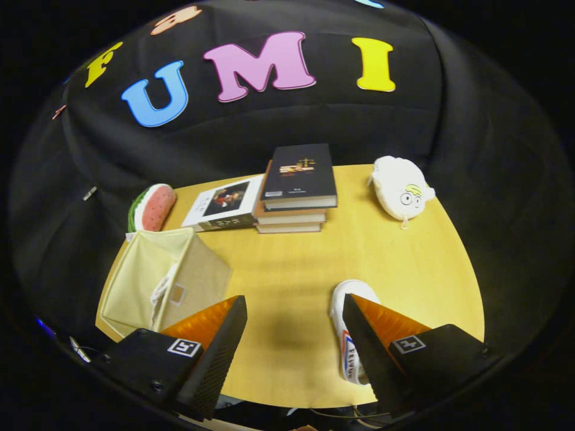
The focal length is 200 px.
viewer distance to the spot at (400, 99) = 53.8 centimetres
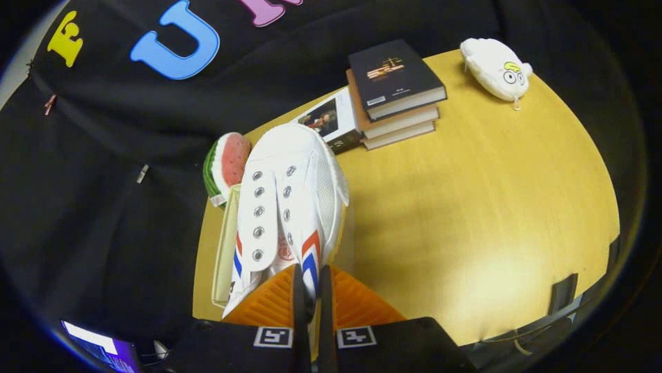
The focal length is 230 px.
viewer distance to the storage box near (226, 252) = 36.5 centimetres
